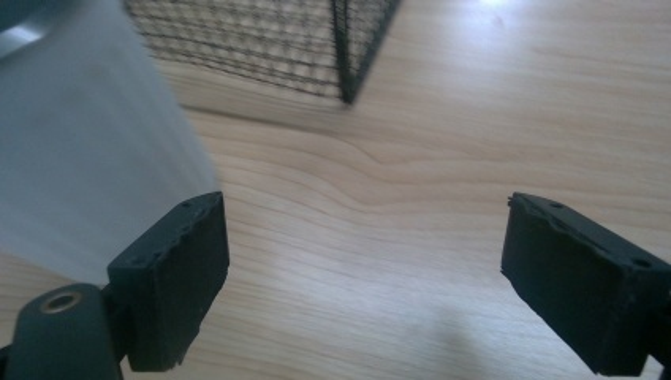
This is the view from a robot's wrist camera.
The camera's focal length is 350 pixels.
Give the depth of the mug at 79,143 relative to the camera.
[A] 0.169m
[B] 0.095m
[C] 0.300m
[D] 0.534m

[B] 0.095m

Quick one: depth of pixel 306,78?
[A] 0.217m
[B] 0.361m

[A] 0.217m

I'm trying to figure out if pixel 608,330 or pixel 342,298 is closer to the camera. Which?
[A] pixel 342,298
[B] pixel 608,330

[B] pixel 608,330

Give me the depth of pixel 329,285.
[A] 0.143m
[B] 1.464m
[C] 0.675m
[D] 0.311m

[A] 0.143m

How much further from the camera does pixel 405,334 appear to be than pixel 538,274?
[A] 0.110m
[B] 0.051m
[C] 0.237m

[B] 0.051m

Compute the depth of pixel 178,179 in camera coordinates.
[A] 0.133m
[B] 0.089m
[C] 0.060m

[A] 0.133m

